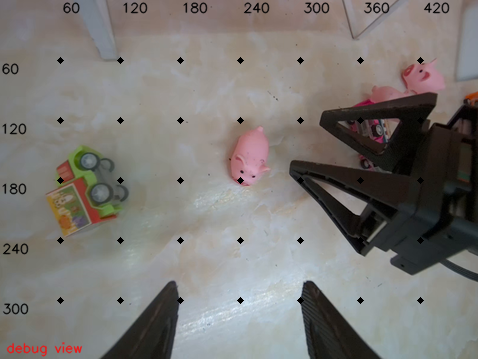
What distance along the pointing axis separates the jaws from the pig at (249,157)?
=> 0.098 m
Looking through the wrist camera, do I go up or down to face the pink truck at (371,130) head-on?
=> Up
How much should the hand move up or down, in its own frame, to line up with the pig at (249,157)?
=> 0.023 m up
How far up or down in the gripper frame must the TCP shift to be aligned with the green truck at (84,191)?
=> 0.020 m up
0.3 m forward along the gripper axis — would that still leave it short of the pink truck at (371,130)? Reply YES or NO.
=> NO
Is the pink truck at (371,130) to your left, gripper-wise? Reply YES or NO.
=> NO
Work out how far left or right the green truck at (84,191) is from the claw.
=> 0.103 m left
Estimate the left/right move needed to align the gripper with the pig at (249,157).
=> 0.007 m right
